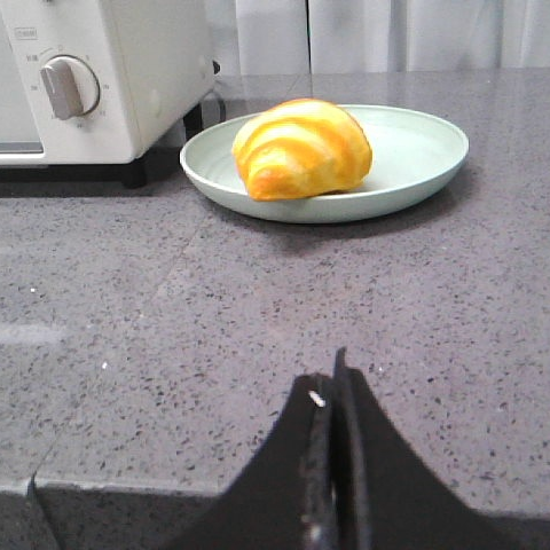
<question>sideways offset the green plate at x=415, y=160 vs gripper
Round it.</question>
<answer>6 centimeters right, more or less.</answer>
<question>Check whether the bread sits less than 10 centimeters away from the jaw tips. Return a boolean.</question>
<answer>False</answer>
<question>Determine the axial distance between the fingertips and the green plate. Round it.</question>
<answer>31 centimeters from the fingertips.</answer>
